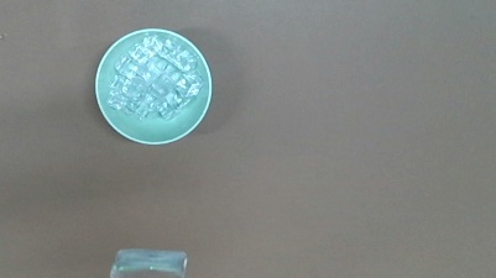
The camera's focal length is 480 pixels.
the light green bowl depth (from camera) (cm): 57.7
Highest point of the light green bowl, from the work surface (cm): 4.2
